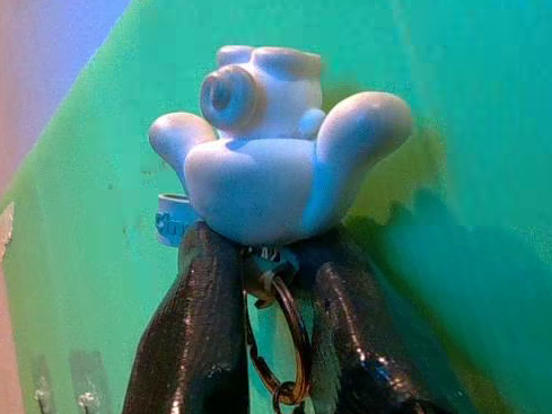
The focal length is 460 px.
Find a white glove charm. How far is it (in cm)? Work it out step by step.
Pixel: (264, 168)
Edges: (204, 80), (353, 201)
Apparent size = √((353 − 204)² + (201 − 80)²) = 192 px
Real size ≈ 3.6 cm
Depth = focal length × real size ÷ apparent size = 460 × 3.6 ÷ 192 = 8.6 cm
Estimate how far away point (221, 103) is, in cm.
8.6
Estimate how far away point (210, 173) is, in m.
0.087
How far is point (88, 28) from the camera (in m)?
0.204
